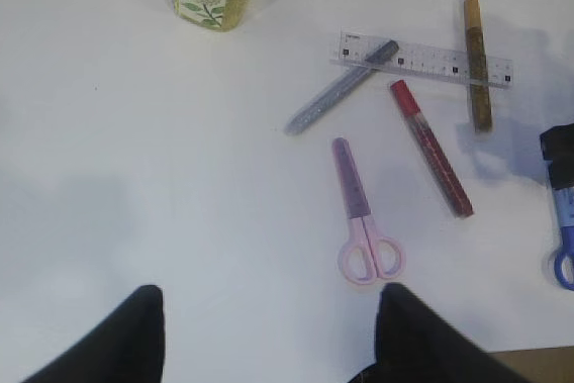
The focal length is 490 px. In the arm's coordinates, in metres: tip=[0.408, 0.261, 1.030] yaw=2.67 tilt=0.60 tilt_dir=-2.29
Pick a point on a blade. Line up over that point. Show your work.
Blade: at (357, 204)
Spot straight below the gripper: (208, 301)
Gap right in the picture ≈ 0.118 m
Gap up in the picture ≈ 0.078 m
Picture right, in the arm's axes = (cos(yaw), sin(yaw)) = (cos(2.67), sin(2.67)) = (-0.891, 0.454)
Picture up, in the arm's axes = (-sin(yaw), cos(yaw)) = (-0.454, -0.891)
Move = gap right × picture right + gap up × picture up = 0.118 × (-0.891, 0.454) + 0.078 × (-0.454, -0.891) = (-0.141, -0.016) m
Target = tip + move = (0.408, 0.261) + (-0.141, -0.016) = (0.267, 0.245) m
Length of the move = √((-0.141)² + (-0.016)²) = 0.142 m
Lined up already (within 0.02 m)? 0.142 ≥ 0.02, so no
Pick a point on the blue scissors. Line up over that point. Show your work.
Blue scissors: at (568, 213)
Spot straight below the gripper: (208, 301)
Gap right in the picture ≈ 0.305 m
Gap up in the picture ≈ 0.077 m
Picture right, in the arm's axes = (cos(yaw), sin(yaw)) = (cos(2.67), sin(2.67)) = (-0.891, 0.454)
Picture up, in the arm's axes = (-sin(yaw), cos(yaw)) = (-0.454, -0.891)
Move = gap right × picture right + gap up × picture up = 0.305 × (-0.891, 0.454) + 0.077 × (-0.454, -0.891) = (-0.307, 0.070) m
Target = tip + move = (0.408, 0.261) + (-0.307, 0.070) = (0.101, 0.331) m
Length of the move = √((-0.307)² + 0.070²) = 0.315 m
Lined up already (within 0.02 m)? 0.315 ≥ 0.02, so no
